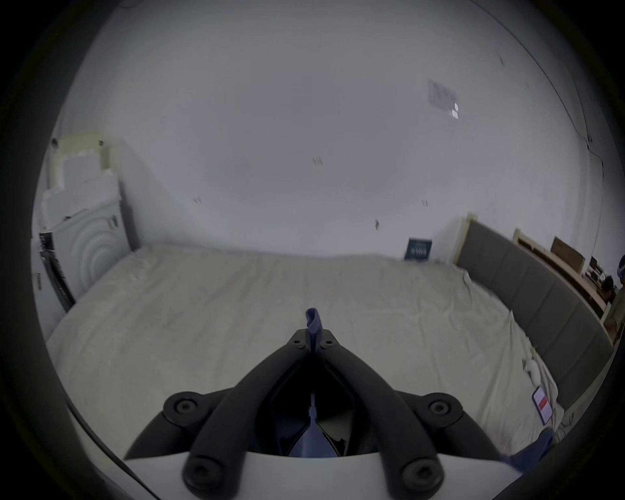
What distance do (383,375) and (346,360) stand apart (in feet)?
1.425

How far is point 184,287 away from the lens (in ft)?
1.951

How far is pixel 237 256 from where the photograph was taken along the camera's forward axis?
86.8 centimetres

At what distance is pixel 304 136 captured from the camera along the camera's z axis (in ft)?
2.451

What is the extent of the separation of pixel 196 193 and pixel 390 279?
108.1 cm

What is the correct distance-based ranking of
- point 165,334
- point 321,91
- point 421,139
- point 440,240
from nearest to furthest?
point 165,334 → point 321,91 → point 421,139 → point 440,240

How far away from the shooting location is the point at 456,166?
2.545ft

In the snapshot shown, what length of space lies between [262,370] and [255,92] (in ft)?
3.316

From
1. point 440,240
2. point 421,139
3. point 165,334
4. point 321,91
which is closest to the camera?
point 165,334

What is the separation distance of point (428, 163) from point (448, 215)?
346 millimetres

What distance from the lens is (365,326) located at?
1.750 feet

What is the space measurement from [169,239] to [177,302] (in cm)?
67.6

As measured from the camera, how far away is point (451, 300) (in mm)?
628

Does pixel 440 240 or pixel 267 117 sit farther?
pixel 440 240

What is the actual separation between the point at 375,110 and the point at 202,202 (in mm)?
1007

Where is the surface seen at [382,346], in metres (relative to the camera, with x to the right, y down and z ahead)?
(0.201, 0.276, 0.460)

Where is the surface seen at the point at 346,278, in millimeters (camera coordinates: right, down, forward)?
(144, 119, 769)

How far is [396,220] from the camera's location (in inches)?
36.57

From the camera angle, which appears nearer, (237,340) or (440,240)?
(237,340)

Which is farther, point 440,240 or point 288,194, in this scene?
point 440,240

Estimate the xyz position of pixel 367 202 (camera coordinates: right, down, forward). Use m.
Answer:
(0.273, -0.244, 0.889)

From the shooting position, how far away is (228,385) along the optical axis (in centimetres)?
32.0

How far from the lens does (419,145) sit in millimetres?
745
